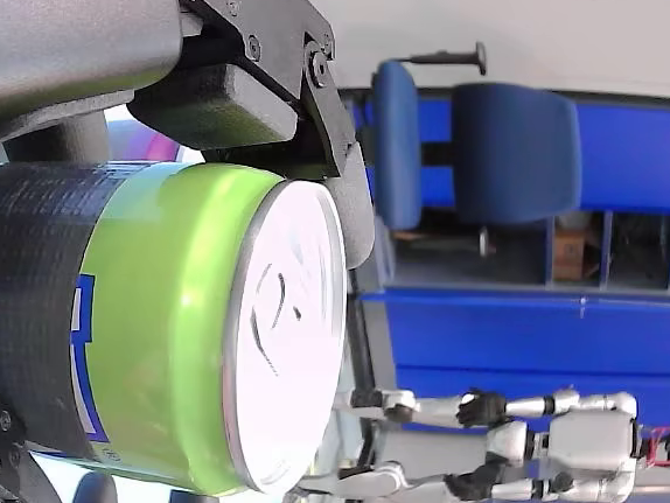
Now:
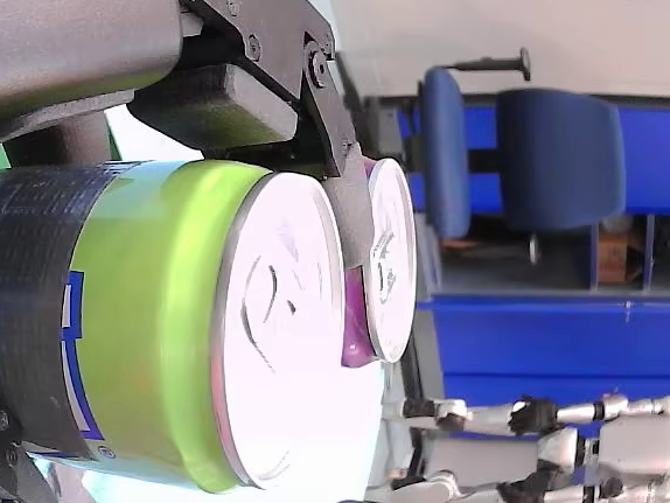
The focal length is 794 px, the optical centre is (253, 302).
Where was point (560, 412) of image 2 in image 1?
[509, 405]
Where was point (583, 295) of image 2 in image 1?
[538, 290]
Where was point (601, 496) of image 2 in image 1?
[551, 490]
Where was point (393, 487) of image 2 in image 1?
[340, 476]
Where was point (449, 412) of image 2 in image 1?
[397, 403]
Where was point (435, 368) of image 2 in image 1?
[388, 360]
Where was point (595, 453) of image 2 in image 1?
[545, 447]
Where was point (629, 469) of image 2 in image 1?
[580, 464]
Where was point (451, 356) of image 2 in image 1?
[403, 348]
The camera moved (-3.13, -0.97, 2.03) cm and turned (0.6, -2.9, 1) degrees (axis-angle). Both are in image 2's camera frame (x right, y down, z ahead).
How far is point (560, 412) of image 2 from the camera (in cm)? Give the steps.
In image 1: (509, 405)
Lens distortion: too large to triangulate
Depth ≈ 211.2 cm
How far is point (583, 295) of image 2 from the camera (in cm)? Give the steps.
In image 1: (538, 290)
Lens distortion: too large to triangulate
Depth ≈ 288.1 cm
